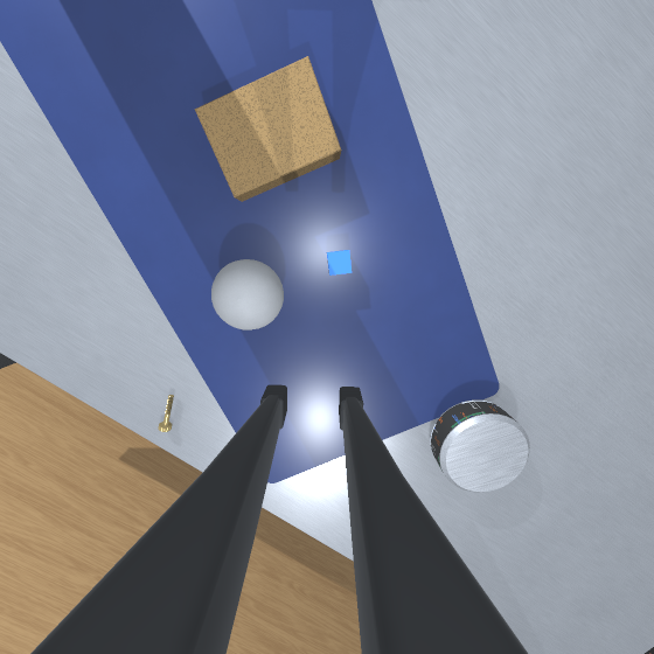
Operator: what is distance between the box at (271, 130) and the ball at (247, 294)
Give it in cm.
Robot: approx 12.1 centimetres
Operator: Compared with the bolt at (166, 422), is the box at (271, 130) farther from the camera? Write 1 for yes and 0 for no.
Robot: 0
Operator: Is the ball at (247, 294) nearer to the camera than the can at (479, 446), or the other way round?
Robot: The ball.
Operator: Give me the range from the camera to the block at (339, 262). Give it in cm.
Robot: It's 25.7 centimetres away.
